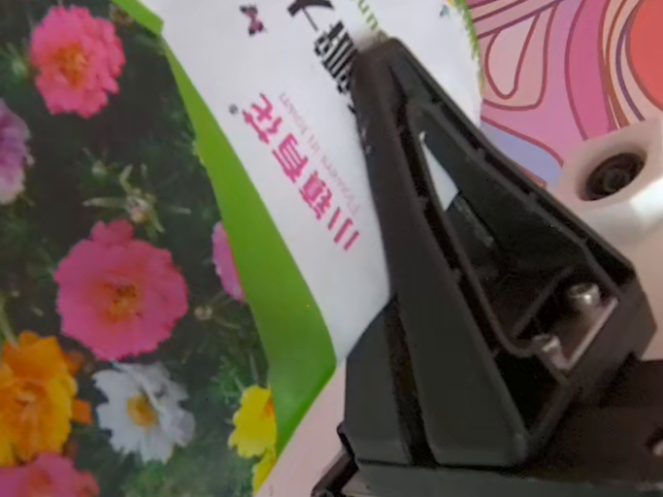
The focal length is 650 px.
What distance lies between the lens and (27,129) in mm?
91

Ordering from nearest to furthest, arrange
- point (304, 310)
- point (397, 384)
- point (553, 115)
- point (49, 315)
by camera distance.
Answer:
point (49, 315) → point (304, 310) → point (397, 384) → point (553, 115)

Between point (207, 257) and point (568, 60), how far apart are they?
0.63 meters

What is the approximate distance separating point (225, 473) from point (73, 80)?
0.203 feet

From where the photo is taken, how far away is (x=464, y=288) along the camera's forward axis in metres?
0.13

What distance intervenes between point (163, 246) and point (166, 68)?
0.093 feet

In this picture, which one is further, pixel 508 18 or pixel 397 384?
pixel 508 18

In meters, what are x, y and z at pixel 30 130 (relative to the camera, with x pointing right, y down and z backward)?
(-0.044, -0.016, -0.091)

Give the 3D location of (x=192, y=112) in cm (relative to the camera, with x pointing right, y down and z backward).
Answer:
(-2.4, -2.1, -11.0)

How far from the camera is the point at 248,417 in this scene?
4.16 inches

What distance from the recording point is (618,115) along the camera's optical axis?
2.064 feet

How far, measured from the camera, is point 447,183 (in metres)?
0.15

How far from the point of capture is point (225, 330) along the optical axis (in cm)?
10.6

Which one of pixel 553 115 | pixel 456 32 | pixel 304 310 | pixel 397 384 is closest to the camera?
pixel 304 310

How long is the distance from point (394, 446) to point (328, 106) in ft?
0.23

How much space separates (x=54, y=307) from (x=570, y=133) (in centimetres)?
62.4

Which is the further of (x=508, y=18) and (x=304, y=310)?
(x=508, y=18)

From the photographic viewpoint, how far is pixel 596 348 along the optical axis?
0.459 ft

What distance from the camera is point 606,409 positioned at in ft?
0.42

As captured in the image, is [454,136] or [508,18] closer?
[454,136]

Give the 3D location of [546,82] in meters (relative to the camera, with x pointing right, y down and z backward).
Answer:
(0.206, -0.149, -0.663)

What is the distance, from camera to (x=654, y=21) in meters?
0.63
